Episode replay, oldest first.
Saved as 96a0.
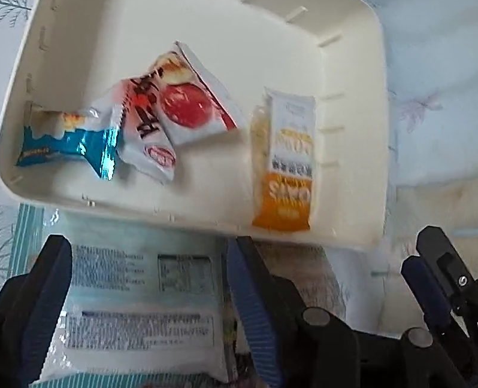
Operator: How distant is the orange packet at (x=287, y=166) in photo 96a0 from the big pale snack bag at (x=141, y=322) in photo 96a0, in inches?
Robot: About 6.6 in
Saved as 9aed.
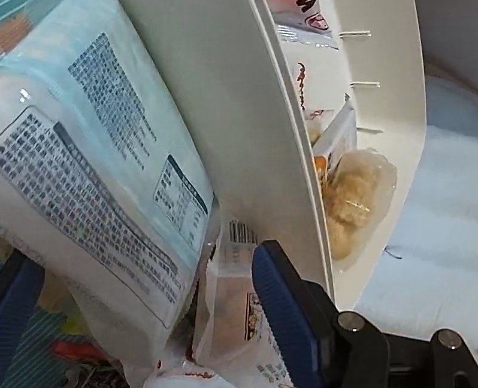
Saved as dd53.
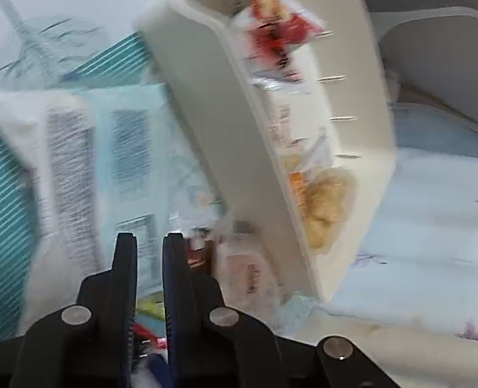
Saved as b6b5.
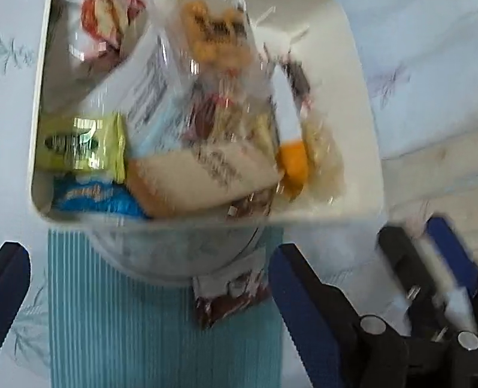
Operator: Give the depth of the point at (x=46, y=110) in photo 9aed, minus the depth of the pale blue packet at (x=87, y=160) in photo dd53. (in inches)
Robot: -3.6 in
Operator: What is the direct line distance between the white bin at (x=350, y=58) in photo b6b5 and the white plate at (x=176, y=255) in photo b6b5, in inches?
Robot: About 10.8 in
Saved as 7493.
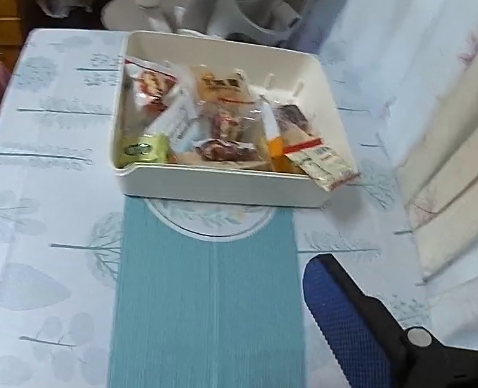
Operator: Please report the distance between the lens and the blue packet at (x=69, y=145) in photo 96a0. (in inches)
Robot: About 8.9 in
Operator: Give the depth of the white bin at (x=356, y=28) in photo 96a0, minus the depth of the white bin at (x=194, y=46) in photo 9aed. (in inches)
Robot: 8.5 in
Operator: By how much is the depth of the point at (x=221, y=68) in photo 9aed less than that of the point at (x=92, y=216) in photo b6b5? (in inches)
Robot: 3.4 in
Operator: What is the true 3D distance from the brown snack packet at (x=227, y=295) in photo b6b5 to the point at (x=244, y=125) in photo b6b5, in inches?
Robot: About 5.8 in
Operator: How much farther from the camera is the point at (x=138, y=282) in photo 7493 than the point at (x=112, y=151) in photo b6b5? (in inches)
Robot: 6.7 in
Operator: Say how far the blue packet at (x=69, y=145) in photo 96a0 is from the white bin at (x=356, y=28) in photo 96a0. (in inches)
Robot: About 12.7 in
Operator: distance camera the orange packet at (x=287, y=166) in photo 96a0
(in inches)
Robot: About 12.2 in
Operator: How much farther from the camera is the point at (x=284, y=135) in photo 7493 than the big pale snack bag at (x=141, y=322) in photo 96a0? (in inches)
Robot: 10.0 in
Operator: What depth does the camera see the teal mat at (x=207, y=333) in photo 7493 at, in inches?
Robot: About 16.0 in
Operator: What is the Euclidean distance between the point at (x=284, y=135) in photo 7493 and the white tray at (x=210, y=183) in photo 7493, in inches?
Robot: About 5.0 in
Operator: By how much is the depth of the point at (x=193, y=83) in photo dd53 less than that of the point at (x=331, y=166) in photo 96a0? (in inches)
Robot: 5.6 in
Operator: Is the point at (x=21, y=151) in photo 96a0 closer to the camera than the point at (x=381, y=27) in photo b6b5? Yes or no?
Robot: Yes
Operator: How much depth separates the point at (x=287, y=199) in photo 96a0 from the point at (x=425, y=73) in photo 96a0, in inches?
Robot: About 6.6 in
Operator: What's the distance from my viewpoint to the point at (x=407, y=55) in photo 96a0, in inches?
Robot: About 19.9 in
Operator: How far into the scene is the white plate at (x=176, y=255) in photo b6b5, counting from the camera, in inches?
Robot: About 12.2 in
